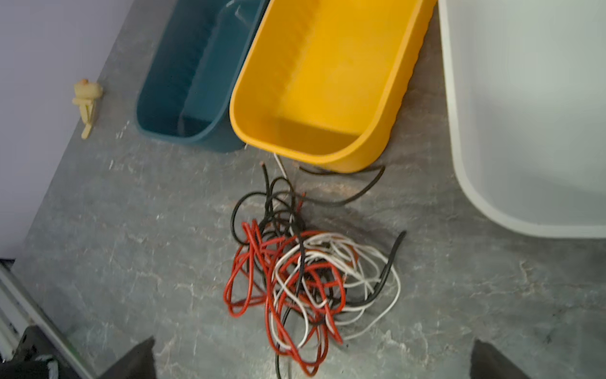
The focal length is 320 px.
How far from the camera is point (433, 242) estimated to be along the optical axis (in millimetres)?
265

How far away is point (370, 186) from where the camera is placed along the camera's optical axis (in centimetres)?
30.2

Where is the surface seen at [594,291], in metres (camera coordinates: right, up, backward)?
(0.192, -0.063, -0.210)

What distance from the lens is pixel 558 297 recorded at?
8.59 inches

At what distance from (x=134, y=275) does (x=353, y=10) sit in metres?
0.410

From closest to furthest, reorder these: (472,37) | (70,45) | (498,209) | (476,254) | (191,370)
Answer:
1. (498,209)
2. (476,254)
3. (472,37)
4. (191,370)
5. (70,45)

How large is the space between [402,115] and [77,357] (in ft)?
1.623

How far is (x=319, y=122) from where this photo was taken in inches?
13.55

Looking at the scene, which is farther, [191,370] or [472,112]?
[191,370]

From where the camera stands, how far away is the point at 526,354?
0.220 m

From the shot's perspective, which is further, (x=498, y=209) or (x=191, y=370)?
(x=191, y=370)

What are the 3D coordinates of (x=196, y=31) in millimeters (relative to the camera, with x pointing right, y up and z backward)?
(-151, 213, -460)

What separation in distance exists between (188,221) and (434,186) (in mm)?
291

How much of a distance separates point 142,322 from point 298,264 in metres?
0.249

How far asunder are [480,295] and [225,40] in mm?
428

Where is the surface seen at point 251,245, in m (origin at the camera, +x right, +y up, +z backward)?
(-0.048, -0.049, -0.309)

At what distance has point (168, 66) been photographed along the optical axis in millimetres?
437

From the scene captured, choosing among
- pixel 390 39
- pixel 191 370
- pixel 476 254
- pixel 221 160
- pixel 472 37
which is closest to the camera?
pixel 476 254

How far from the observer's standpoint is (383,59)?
0.324m

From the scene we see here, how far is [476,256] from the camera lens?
24.7cm

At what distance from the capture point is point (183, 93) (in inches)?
18.02
